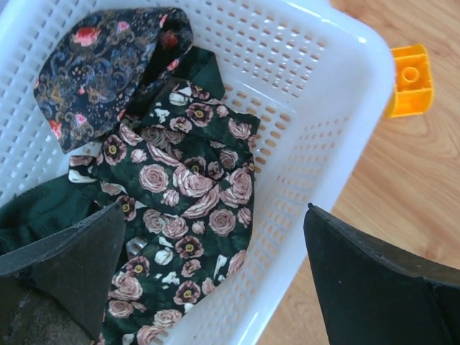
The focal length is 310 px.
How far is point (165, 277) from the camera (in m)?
0.263
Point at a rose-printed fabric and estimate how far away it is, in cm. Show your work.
Pixel: (100, 79)
Opposite edges: (79, 21), (140, 105)
Span in the image = sqrt((140 - 79)**2 + (105 - 21)**2) = 104 px
Actual span ~ 8.5 cm
Distance = focal length * actual span / span in the image = 310 * 8.5 / 104 = 25.3 cm
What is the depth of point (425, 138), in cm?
29.9
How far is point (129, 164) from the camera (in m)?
0.242
